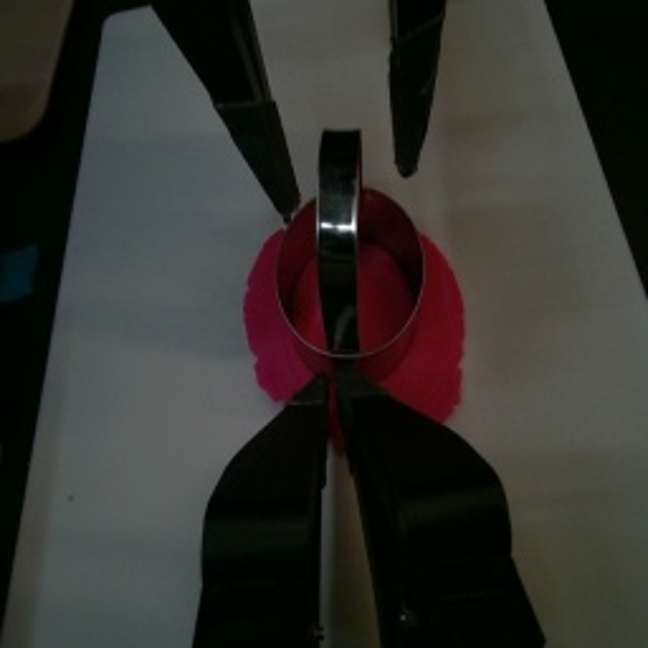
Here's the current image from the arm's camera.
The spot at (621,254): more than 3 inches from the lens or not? Yes.
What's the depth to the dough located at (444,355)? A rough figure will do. Approximately 6 inches.
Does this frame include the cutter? Yes.
